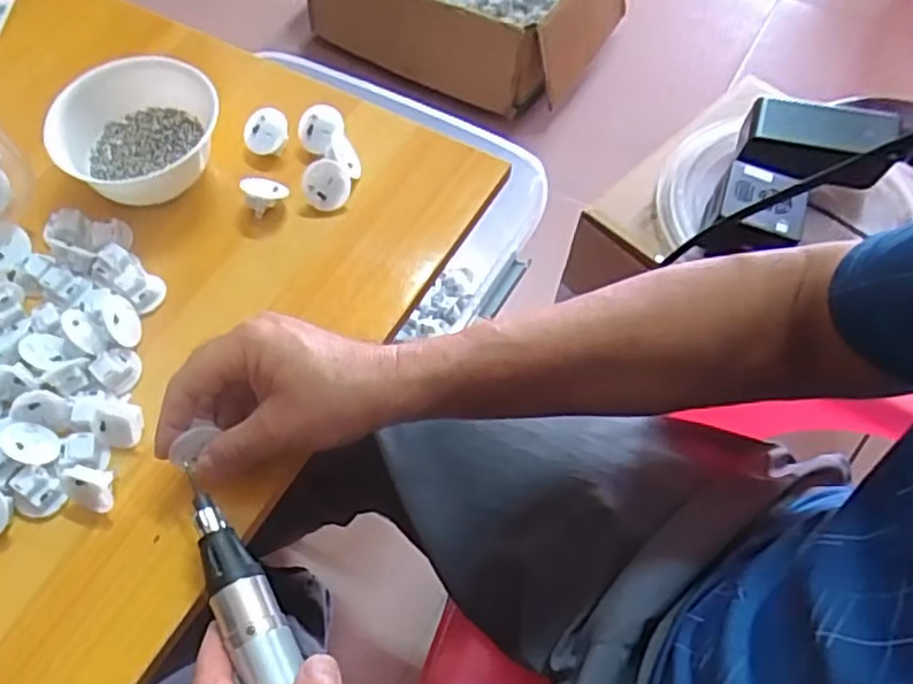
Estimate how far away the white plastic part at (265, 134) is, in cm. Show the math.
Edges: (265, 107), (265, 156)
Physical size ≈ 3.7 cm
Apparent size = 156 − 107 = 49 px
Focal length ≈ 720 px
Depth = focal length × physical size ÷ apparent size = 720 × 3.7 ÷ 49 = 54.4 cm
